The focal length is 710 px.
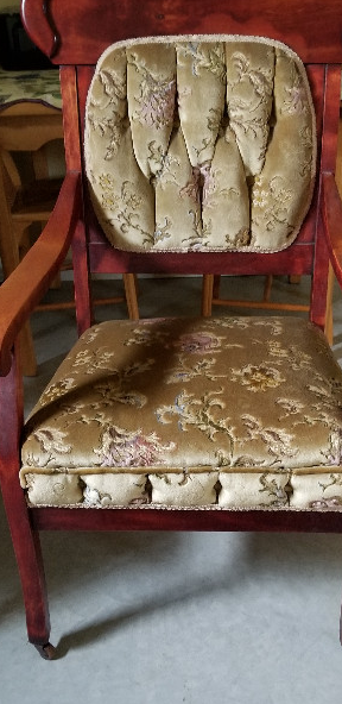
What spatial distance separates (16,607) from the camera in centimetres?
131

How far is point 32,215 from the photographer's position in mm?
1942

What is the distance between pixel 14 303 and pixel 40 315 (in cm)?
156

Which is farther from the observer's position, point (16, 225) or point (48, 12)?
point (16, 225)

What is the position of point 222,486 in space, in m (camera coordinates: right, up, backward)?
(0.07, -0.19, -1.00)

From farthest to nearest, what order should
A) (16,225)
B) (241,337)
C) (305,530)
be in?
(16,225) > (241,337) > (305,530)

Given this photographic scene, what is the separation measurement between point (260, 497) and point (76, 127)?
75 cm

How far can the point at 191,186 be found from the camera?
51.7 inches

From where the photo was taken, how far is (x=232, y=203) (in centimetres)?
131

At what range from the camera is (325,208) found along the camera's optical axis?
4.17ft

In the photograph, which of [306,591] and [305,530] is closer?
[305,530]

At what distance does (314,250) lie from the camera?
4.42ft

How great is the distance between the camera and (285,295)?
8.58 ft

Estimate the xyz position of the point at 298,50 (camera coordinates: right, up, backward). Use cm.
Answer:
(22, 52, -126)

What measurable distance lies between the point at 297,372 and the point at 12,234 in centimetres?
110

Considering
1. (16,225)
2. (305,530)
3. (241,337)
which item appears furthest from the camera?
(16,225)

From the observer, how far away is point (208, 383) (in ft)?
3.63

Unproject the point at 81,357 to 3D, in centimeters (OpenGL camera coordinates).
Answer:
(-15, -1, -122)

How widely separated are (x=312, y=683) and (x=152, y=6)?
1.16 m

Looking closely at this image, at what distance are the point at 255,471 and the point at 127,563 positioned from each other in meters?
0.55

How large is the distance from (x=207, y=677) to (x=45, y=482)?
456mm

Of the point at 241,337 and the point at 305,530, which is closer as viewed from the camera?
the point at 305,530

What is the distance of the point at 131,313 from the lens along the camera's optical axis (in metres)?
2.31
